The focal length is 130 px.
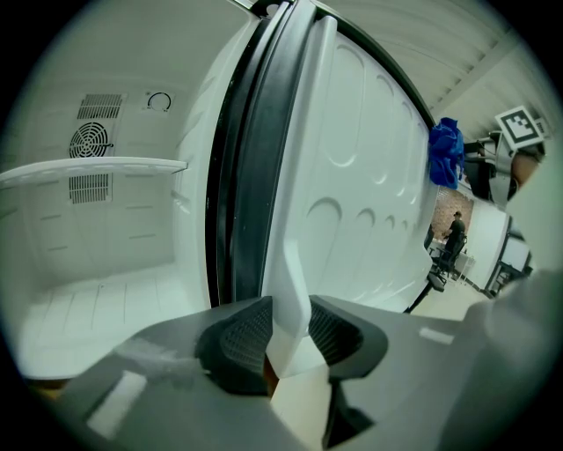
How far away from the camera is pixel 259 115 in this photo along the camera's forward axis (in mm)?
62

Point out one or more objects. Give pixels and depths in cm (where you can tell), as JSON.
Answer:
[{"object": "cloth", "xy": [445, 151]}, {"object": "fridge door", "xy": [361, 185], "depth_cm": 12.3}, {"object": "white shelf", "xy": [89, 167]}, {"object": "round vent grille", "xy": [89, 142]}]

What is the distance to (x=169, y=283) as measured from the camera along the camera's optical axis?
0.655ft

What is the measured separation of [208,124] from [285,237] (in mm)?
112

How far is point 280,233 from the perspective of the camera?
89 mm

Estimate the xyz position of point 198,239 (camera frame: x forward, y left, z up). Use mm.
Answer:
(111, 82, -9)

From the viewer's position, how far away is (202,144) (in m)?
0.088

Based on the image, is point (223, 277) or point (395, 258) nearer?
point (223, 277)

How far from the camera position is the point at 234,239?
8.6 cm

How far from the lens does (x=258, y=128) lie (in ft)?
0.212

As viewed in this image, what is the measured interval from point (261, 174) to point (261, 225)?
32mm

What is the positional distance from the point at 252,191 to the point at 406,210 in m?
0.244

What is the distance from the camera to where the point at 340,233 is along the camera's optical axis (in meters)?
0.133

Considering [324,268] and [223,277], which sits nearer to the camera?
[223,277]

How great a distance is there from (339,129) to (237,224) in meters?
0.116

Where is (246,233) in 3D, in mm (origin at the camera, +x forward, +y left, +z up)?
(85, 26, -3)

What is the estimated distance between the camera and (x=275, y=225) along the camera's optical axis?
0.090 metres
